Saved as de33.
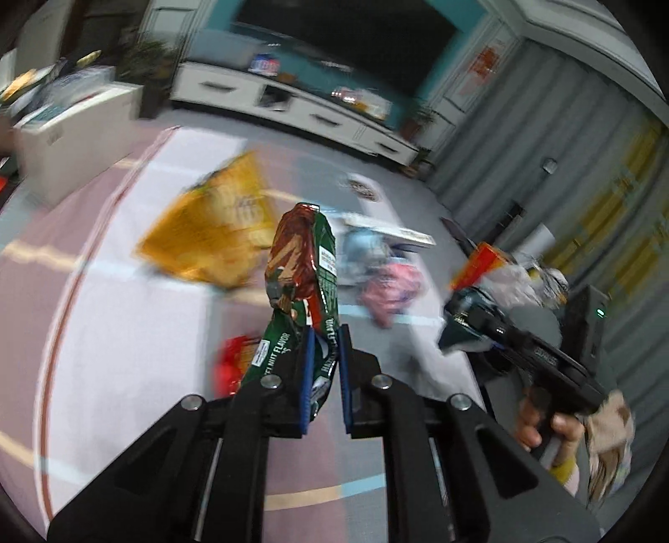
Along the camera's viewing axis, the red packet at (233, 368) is 0.17 metres out.
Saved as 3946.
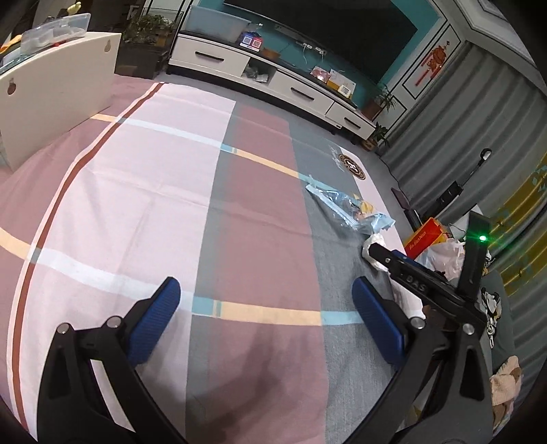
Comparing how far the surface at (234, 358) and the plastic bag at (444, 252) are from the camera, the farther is the plastic bag at (444, 252).
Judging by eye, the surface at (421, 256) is 0.95 metres from the camera.
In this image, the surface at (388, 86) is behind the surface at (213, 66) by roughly 0.41 metres.
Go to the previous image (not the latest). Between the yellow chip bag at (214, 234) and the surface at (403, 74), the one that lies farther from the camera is the surface at (403, 74).
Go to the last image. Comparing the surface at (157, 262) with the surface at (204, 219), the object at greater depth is the surface at (204, 219).
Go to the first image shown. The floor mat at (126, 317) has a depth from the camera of 0.19 metres.
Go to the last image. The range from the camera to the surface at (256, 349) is 0.14 metres.
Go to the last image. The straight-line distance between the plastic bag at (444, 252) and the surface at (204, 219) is 1.19 metres.
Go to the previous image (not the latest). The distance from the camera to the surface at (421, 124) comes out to 2.05 metres.
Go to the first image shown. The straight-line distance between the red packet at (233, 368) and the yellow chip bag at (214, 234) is 0.12 metres.
